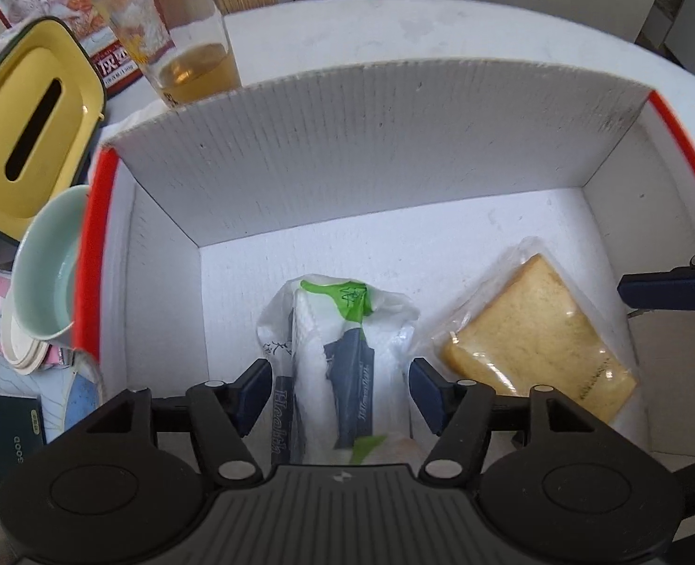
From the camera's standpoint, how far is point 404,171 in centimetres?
17.7

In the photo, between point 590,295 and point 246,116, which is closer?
point 246,116

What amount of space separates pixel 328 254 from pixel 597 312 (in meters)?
0.176

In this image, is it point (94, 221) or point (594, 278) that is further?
point (594, 278)

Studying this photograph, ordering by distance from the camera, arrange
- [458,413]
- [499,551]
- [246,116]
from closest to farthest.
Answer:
[499,551] < [458,413] < [246,116]

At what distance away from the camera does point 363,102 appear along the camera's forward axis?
0.131 metres

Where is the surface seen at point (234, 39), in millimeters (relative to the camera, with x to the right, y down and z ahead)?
(-117, -255, 291)

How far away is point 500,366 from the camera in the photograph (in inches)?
6.24

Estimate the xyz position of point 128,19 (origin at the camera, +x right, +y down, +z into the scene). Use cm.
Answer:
(-12.1, -14.7, 12.5)

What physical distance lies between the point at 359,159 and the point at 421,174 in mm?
38

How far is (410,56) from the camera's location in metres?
0.265

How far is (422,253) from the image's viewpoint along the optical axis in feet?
0.664

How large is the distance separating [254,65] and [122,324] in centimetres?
26.9

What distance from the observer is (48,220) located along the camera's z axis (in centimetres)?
15.0

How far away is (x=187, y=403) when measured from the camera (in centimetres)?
8.7

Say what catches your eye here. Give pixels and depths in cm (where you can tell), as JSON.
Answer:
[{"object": "pale green bowl", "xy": [44, 269], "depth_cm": 15.6}, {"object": "yellow-lidded tissue box", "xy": [25, 128]}, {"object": "white corrugated box", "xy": [368, 124], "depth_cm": 14.3}]

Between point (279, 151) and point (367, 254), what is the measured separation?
81 mm

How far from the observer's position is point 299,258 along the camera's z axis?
20.5 centimetres
